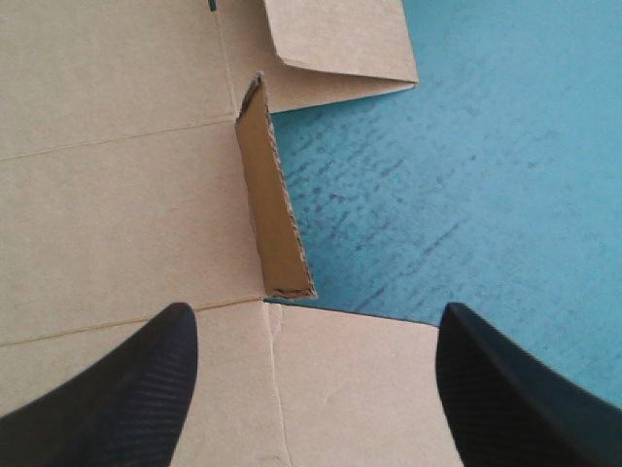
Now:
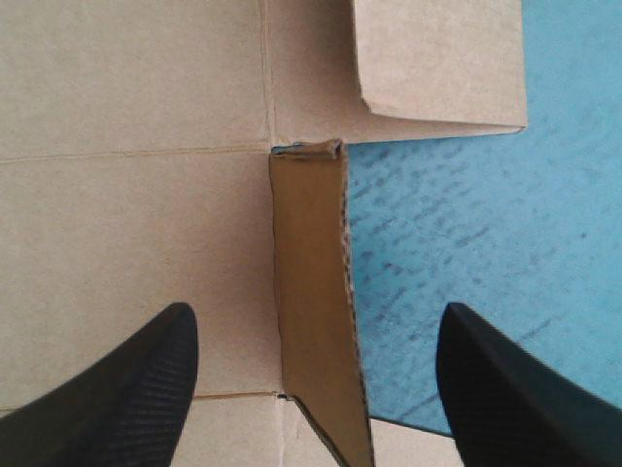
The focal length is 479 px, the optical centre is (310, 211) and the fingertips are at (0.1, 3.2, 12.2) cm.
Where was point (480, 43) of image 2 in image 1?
[366, 22]
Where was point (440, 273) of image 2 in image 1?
[372, 198]
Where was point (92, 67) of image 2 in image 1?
[102, 76]
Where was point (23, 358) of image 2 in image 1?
[73, 293]
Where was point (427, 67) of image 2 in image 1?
[324, 37]
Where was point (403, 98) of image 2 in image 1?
[309, 57]
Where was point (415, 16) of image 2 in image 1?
[310, 4]
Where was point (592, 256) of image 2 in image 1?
[482, 172]
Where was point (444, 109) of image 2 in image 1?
[342, 65]
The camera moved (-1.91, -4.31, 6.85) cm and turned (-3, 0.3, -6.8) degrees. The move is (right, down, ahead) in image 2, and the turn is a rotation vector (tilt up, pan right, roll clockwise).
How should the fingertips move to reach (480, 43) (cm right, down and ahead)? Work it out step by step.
Same point in image 1: (366, 22)
Lens distortion: small
With the camera's turn undone = (366, 22) rotated by (3, -0.3, 6.8) degrees = (389, 1)
Shift in x = 389 - 480 = -91 px
Pixels from centre = 389 - 310 = 79 px
Depth = (focal length × move right - pixels from centre × move ahead) / shift = (479 × (-1.91) - 79 × 6.85) / (-91) = (-914.89 - 541.15) / (-91) = -1456.04 / (-91) = 16.0 cm
Right of the camera = (x - centre x) × depth / focal length = (480 - 310) × 16.0 / 479 = 5.7 cm
Down from the camera = (y - centre y) × depth / focal length = (43 - 211) × 16.0 / 479 = -5.6 cm
From the fingertips = (right, down, depth) - fingertips = (5.7, -5.6, 16.0) - (0.1, 3.2, 12.2) = (5.6, -8.8, 3.8) cm
Between the fingers? no
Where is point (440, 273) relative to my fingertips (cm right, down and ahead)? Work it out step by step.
Same point in image 1: (372, 198)
Lens distortion: small
With the camera's turn undone = (372, 198) rotated by (3, -0.3, 6.8) degrees = (372, 180)
Shift in y = 180 - 273 = -93 px
Pixels from centre = 180 - 211 = -31 px
Depth = (focal length × move down - pixels from centre × move ahead) / shift = (479 × (-4.31) - (-31) × 6.85) / (-93) = (-2064.49 - (-212.35)) / (-93) = -1852.14 / (-93) = 19.9 cm
Right of the camera = (x - centre x) × depth / focal length = (440 - 310) × 19.9 / 479 = 5.4 cm
Down from the camera = (y - centre y) × depth / focal length = (273 - 211) × 19.9 / 479 = 2.6 cm
From the fingertips = (right, down, depth) - fingertips = (5.4, 2.6, 19.9) - (0.1, 3.2, 12.2) = (5.3, -0.6, 7.7) cm
Between the fingers? no
